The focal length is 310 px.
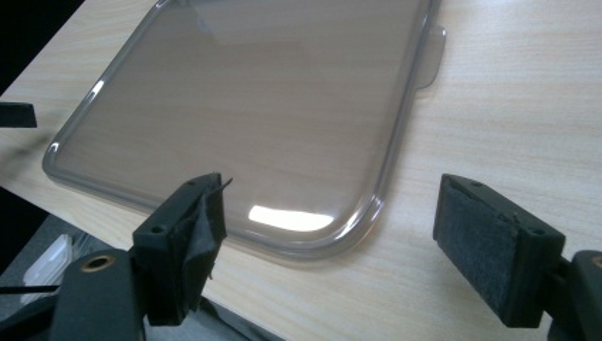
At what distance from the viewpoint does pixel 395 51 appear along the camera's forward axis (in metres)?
0.182

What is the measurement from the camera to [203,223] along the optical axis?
0.262ft

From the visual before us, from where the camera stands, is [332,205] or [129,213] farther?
[129,213]

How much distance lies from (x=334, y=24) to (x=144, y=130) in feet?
0.578

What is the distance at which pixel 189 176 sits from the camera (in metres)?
0.210

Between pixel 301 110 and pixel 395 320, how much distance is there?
124 millimetres

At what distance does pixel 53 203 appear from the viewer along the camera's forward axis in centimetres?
27.2

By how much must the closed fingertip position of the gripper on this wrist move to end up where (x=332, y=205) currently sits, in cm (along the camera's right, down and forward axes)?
(0.7, 1.1, 4.3)

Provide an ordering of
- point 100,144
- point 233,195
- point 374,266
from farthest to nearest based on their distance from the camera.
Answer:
point 100,144 → point 233,195 → point 374,266

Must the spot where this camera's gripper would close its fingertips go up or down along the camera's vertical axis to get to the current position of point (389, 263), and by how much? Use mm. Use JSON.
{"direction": "down", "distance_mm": 34}

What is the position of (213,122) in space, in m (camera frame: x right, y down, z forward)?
(-0.063, -0.034, 0.224)

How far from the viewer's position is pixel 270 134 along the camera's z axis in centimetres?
19.3

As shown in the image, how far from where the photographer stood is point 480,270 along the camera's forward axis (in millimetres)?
76

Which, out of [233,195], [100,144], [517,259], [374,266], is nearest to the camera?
[517,259]

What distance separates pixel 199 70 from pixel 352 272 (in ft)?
0.706

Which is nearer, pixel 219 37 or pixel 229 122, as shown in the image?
pixel 229 122

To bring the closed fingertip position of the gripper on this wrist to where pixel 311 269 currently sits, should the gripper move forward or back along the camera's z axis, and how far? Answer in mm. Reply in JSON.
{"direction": "forward", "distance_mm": 32}

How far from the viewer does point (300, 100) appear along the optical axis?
0.196m

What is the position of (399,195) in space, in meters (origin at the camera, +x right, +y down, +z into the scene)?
(0.047, 0.012, 0.146)

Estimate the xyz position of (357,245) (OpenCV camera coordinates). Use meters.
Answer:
(0.026, 0.035, 0.142)

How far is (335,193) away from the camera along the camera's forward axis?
15.7cm

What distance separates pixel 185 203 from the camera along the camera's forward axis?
0.077m

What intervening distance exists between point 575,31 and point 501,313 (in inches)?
6.00

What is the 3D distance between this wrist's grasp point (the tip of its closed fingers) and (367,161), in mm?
53

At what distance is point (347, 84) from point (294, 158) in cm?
5.5

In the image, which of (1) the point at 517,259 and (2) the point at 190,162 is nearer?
(1) the point at 517,259
